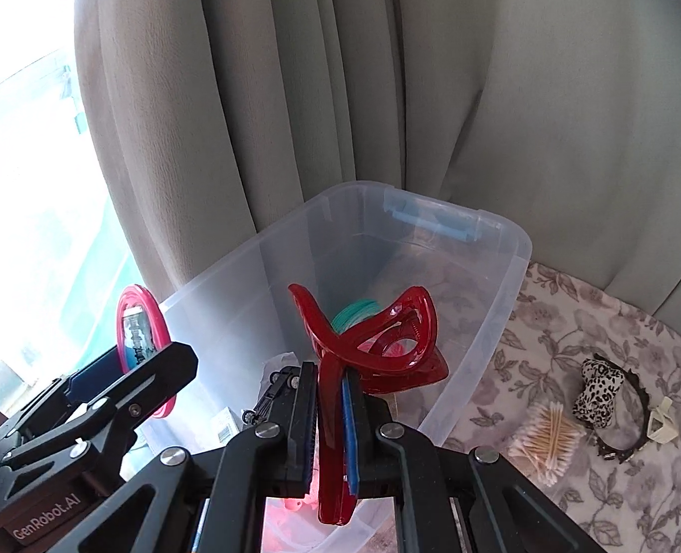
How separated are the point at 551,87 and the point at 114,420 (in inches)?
17.27

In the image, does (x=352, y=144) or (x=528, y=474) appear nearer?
(x=528, y=474)

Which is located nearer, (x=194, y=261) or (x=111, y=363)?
(x=111, y=363)

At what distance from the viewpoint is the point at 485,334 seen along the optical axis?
0.158 m

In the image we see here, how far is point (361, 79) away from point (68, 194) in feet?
3.832

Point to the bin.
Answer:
(509,258)

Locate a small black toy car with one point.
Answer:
(270,397)

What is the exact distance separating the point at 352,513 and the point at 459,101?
16.87 inches

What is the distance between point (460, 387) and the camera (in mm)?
137

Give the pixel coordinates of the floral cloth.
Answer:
(569, 337)

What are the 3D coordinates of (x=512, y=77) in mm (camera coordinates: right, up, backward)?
(201, 230, -257)

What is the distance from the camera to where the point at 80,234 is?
89.9 centimetres

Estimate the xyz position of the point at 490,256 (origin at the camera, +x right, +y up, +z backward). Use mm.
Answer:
(137, 19, -257)

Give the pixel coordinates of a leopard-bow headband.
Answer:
(604, 397)

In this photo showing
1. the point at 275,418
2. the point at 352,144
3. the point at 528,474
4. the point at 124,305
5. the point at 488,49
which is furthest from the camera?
the point at 352,144

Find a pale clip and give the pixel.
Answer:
[664,420]

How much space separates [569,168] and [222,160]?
0.387m

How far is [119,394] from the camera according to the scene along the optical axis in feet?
0.281

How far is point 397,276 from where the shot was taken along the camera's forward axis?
0.362 m

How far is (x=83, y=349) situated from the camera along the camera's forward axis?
0.663m

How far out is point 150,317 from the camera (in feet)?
0.395

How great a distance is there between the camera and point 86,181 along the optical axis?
85.3 cm

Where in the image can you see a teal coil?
(354, 312)
